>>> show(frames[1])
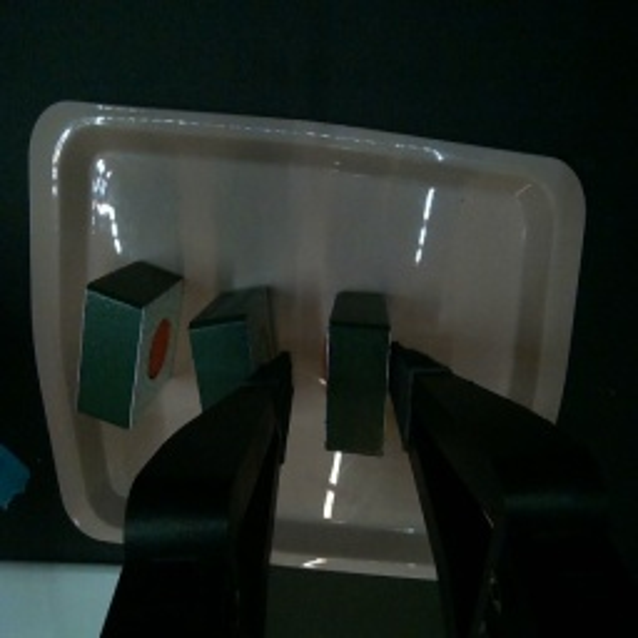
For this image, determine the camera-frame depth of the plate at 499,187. approx. 0.155 metres
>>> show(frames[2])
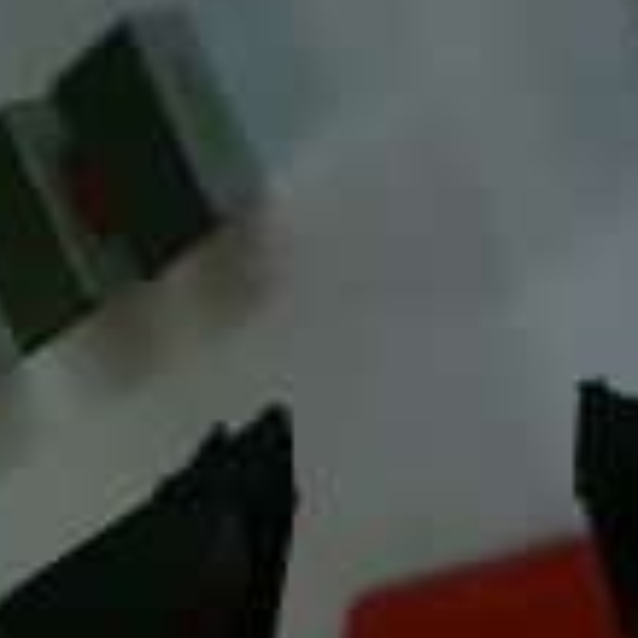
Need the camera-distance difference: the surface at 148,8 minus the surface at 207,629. approx. 0.120 metres
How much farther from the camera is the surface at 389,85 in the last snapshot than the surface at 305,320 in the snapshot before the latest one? 0.038 metres
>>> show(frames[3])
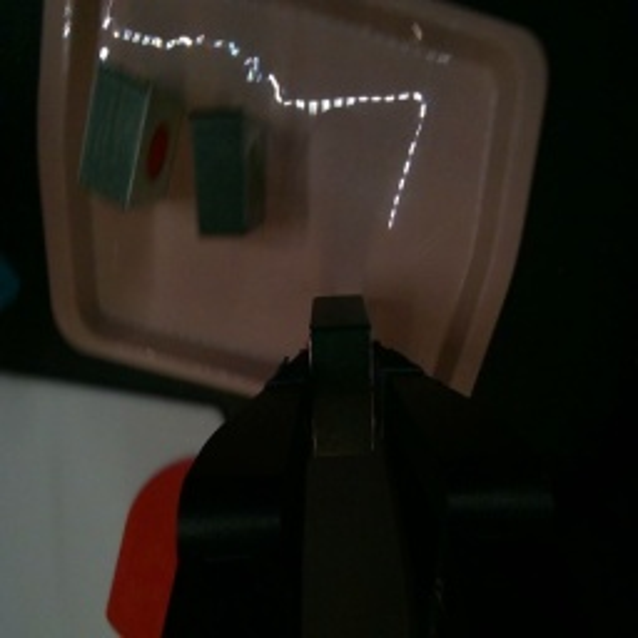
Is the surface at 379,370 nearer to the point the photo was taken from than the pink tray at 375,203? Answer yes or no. yes
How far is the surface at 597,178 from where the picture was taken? approx. 0.182 metres
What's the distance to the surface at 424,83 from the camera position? approx. 0.175 metres
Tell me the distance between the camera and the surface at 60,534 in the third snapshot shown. approx. 0.234 metres
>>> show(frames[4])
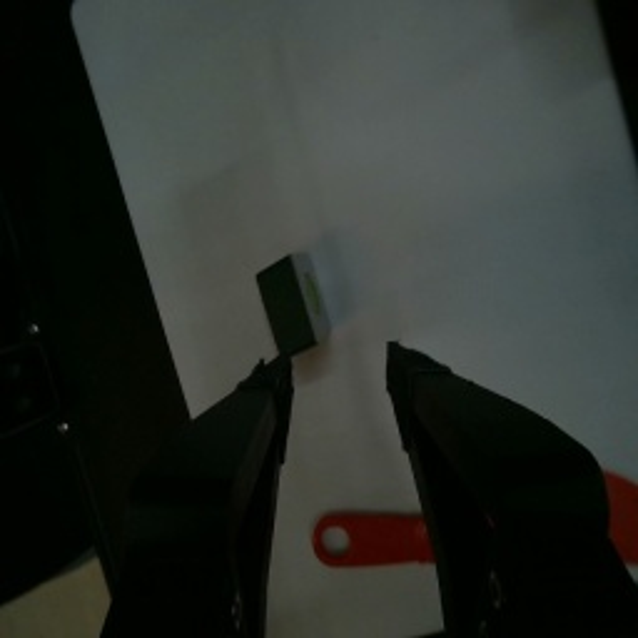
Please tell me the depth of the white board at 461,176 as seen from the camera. approx. 0.187 metres
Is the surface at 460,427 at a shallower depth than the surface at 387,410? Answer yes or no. yes
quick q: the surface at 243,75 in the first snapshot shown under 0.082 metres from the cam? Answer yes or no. no
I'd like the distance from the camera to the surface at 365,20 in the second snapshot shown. approx. 0.208 metres
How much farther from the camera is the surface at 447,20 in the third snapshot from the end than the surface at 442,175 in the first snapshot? 0.051 metres
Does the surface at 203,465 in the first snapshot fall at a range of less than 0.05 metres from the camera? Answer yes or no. no
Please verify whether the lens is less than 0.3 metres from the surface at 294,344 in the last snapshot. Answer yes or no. yes
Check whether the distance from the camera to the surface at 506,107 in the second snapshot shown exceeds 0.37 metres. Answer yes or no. no
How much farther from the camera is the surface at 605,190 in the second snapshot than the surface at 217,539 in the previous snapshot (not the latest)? 0.139 metres
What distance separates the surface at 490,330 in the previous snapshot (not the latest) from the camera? approx. 0.195 metres
